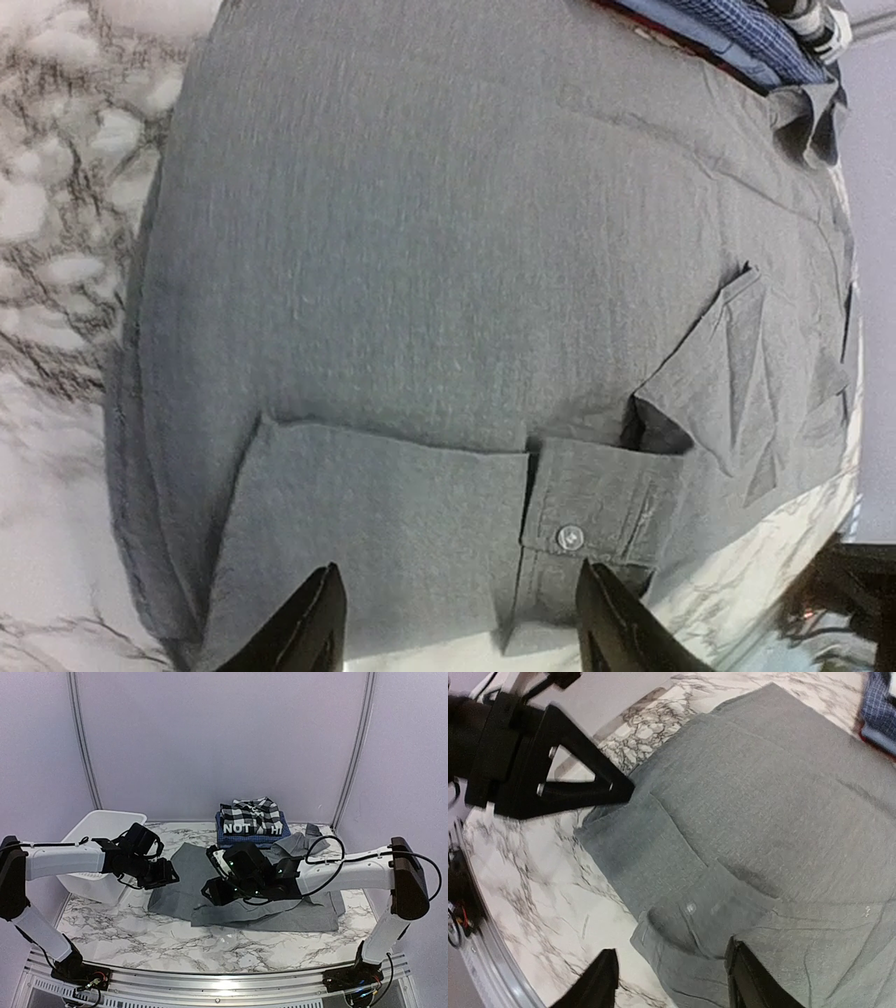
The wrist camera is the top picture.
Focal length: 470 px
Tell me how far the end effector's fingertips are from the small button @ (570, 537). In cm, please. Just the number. 12.6
